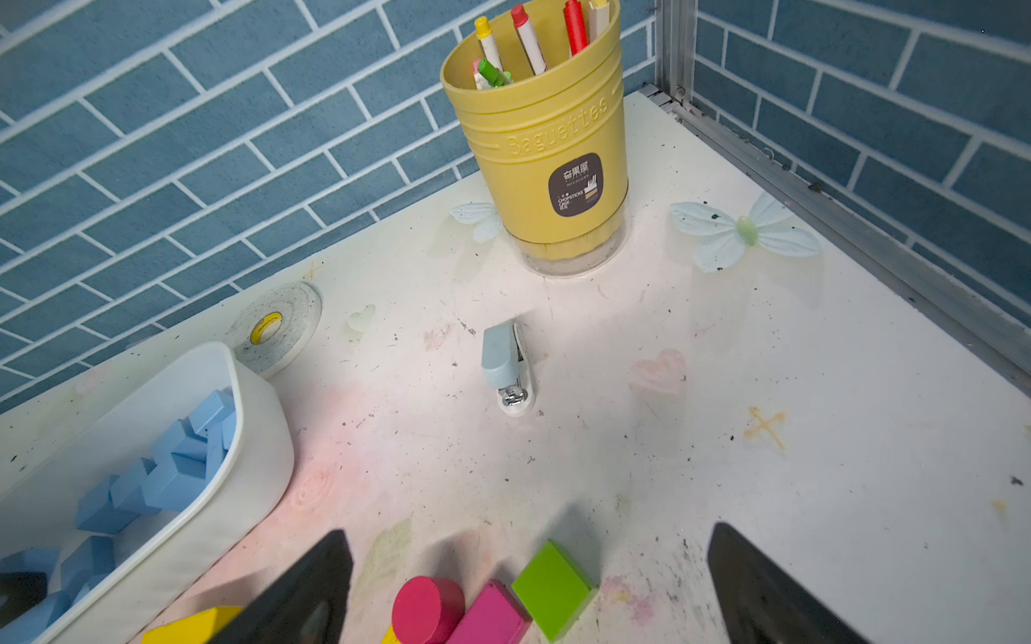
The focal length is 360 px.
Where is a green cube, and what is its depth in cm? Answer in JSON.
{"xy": [553, 586], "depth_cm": 18.5}
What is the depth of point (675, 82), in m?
0.47
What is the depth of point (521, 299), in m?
0.34
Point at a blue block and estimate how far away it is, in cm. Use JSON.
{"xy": [173, 484], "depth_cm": 30.4}
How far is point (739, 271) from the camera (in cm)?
28.4
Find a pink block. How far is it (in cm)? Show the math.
Position in the image: (427, 613)
Opposite edges: (392, 610), (464, 610)
Apparent span = 464 − 392 = 72 px
Physical span ≈ 4.0 cm
Depth = focal length × physical span ÷ apparent span = 360 × 4.0 ÷ 72 = 20.0 cm
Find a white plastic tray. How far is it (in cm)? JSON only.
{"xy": [169, 546], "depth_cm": 24.2}
